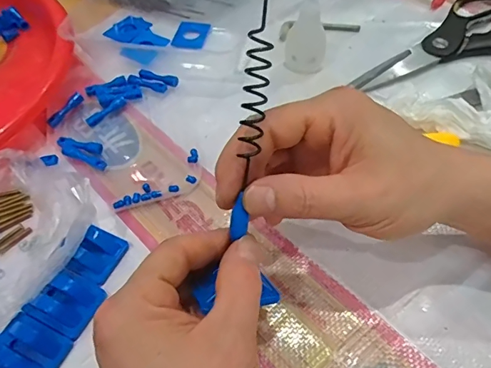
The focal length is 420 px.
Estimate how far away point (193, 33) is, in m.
0.421
